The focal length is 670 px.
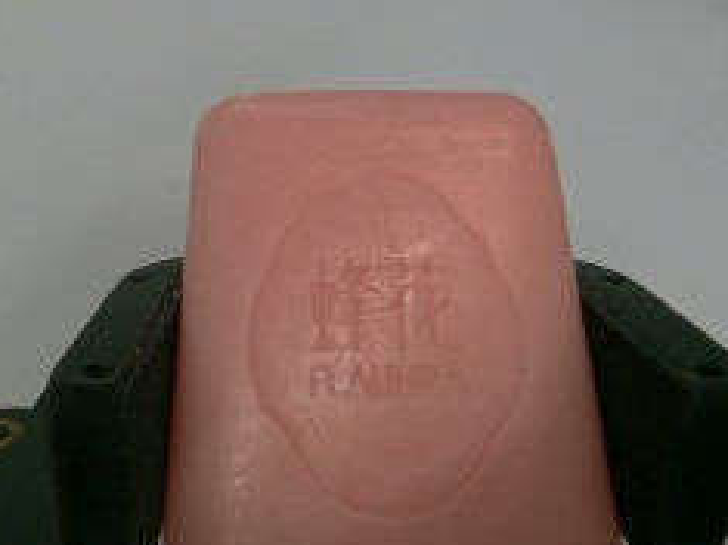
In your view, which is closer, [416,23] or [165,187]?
[165,187]

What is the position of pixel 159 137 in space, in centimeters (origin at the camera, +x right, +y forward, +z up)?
(-5.8, 18.5, 3.8)

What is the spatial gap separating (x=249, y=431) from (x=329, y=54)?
16.1 centimetres

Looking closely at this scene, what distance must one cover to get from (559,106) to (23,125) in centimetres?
15.6

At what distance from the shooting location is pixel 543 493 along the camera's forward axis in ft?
0.227

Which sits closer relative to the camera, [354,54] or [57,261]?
[57,261]

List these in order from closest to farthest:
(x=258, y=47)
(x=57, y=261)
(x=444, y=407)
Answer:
(x=444, y=407), (x=57, y=261), (x=258, y=47)

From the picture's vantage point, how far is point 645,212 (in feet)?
0.622

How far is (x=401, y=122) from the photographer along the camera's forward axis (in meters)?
0.083

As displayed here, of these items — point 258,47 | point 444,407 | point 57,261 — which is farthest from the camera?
point 258,47

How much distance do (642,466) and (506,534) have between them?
1.7 centimetres

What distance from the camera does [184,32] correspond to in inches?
8.06

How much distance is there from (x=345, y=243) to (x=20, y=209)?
0.429ft

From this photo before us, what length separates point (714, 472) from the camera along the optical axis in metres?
0.070

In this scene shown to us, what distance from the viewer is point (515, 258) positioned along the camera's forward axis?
0.258 ft

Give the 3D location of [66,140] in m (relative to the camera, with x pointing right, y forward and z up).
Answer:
(-0.084, 0.182, 0.037)

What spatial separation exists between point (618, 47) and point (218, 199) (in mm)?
181

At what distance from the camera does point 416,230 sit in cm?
7.7

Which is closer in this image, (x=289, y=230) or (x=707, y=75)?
(x=289, y=230)

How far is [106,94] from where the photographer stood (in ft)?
0.626

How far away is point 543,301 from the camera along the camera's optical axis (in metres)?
0.078

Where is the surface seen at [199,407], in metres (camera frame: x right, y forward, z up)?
(-0.018, 0.070, -0.014)

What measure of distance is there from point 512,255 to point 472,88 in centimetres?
13.8
